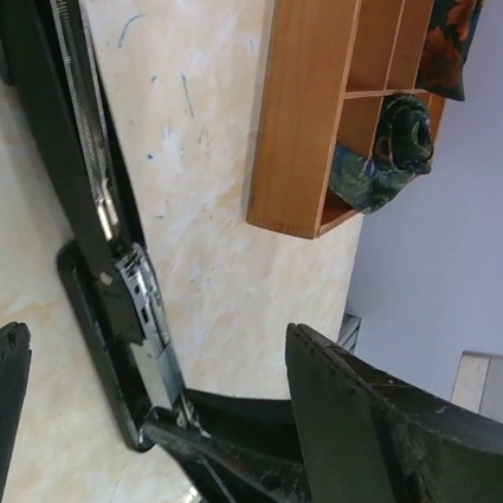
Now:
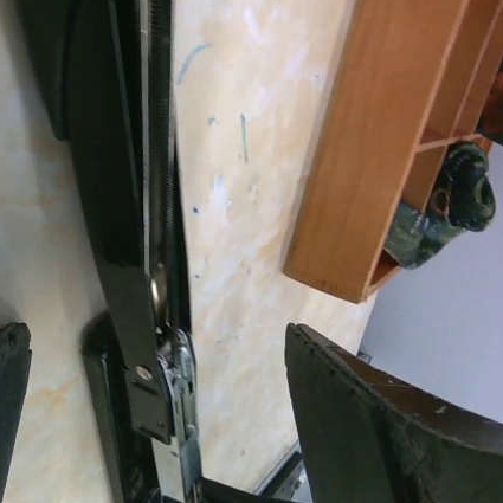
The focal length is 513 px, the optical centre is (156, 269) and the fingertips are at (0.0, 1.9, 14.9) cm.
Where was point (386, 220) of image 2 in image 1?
[326, 161]
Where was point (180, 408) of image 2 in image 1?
[150, 317]
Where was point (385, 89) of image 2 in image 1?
[310, 47]
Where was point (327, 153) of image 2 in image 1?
[270, 110]
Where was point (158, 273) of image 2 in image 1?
[104, 195]
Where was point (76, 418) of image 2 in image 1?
[65, 337]
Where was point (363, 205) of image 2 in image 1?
[306, 150]
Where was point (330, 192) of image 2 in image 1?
[277, 143]
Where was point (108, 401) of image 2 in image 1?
[90, 320]
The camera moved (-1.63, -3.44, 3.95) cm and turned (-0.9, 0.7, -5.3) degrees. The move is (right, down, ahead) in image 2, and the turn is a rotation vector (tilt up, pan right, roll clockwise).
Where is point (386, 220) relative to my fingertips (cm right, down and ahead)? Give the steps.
Same point in image 1: (326, 161)
Lens distortion: small
Corrected for the turn = (326, 161) rotated by (0.9, -0.7, 5.3) degrees = (329, 169)
Parallax in x = 329 − 386 = -57 px
Pixels from centre = 329 − 156 = 173 px
Depth = (focal length × move right − pixels from centre × move ahead) / parallax = (513 × (-1.63) − 173 × 3.95) / (-57) = (-836.19 − 683.35) / (-57) = -1519.54 / (-57) = 26.7 cm
Right of the camera = (x − centre x) × depth / focal length = (386 − 156) × 26.7 / 513 = 12.0 cm
Down from the camera = (y − centre y) × depth / focal length = (220 − 269) × 26.7 / 513 = -2.6 cm
From the fingertips = (right, down, depth) − fingertips = (12.0, -2.6, 26.7) − (0.0, 1.9, 14.9) = (12.0, -4.5, 11.8) cm
Between the fingers? no
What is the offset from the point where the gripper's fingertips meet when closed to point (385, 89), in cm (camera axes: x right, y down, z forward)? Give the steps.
Same point in image 1: (310, 47)
Lens distortion: small
Corrected for the turn = (310, 47) rotated by (0.9, -0.7, 5.3) degrees = (324, 53)
Parallax in x = 324 − 385 = -61 px
Pixels from centre = 324 − 156 = 168 px
Depth = (focal length × move right − pixels from centre × move ahead) / parallax = (513 × (-1.63) − 168 × 3.95) / (-61) = (-836.19 − 663.6) / (-61) = -1499.79 / (-61) = 24.6 cm
Right of the camera = (x − centre x) × depth / focal length = (385 − 156) × 24.6 / 513 = 11.0 cm
Down from the camera = (y − centre y) × depth / focal length = (89 − 269) × 24.6 / 513 = -8.6 cm
From the fingertips = (right, down, depth) − fingertips = (11.0, -8.6, 24.6) − (0.0, 1.9, 14.9) = (11.0, -10.5, 9.7) cm
Between the fingers? no
